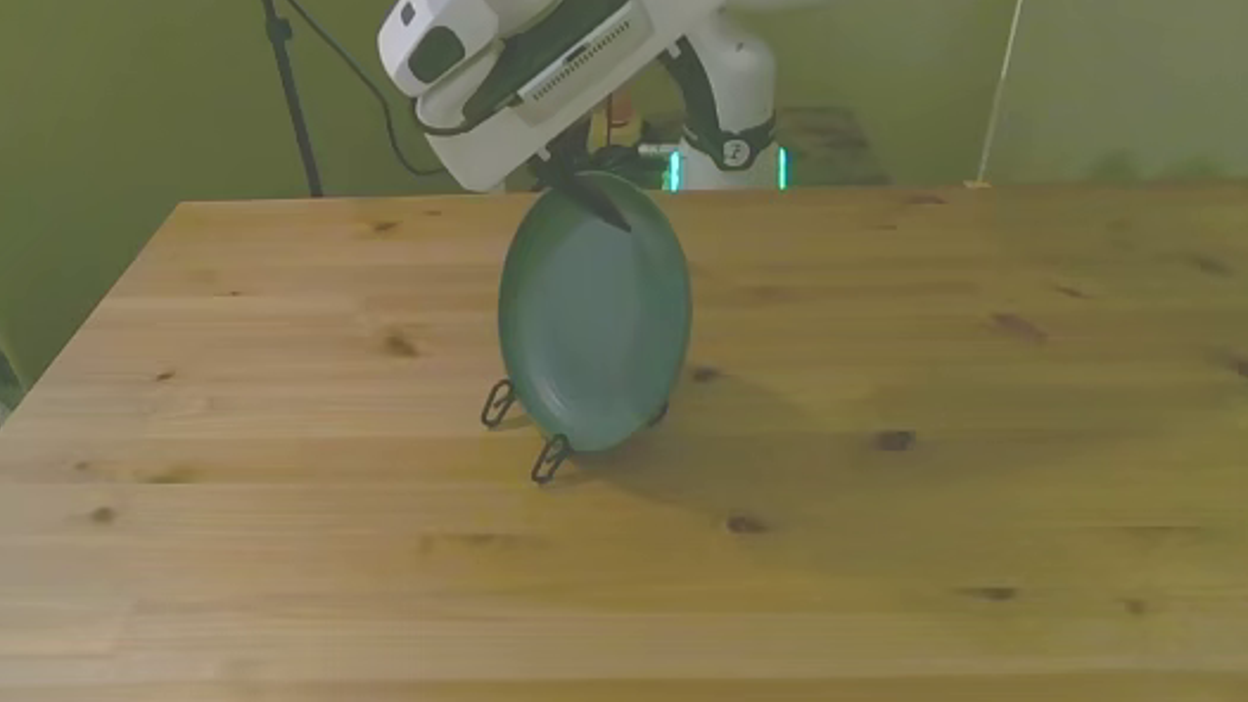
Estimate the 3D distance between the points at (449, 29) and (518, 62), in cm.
5.5
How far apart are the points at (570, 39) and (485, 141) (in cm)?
7.7
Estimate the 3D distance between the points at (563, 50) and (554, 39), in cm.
0.9
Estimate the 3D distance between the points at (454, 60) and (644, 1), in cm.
11.5
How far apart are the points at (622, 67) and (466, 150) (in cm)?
10.4
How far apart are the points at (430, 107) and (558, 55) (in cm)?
7.9
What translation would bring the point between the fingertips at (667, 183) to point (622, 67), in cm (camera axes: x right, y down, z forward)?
-3.3, -6.2, -7.9
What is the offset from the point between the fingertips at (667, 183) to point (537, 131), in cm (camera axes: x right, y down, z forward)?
-8.4, -2.5, -7.4
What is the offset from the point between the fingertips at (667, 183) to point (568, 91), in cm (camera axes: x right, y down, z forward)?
-6.5, -4.7, -8.2
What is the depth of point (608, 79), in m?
0.547
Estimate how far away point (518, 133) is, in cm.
54.7
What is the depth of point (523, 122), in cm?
54.4
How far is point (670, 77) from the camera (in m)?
0.567
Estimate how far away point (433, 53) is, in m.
0.489
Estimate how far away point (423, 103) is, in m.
0.510
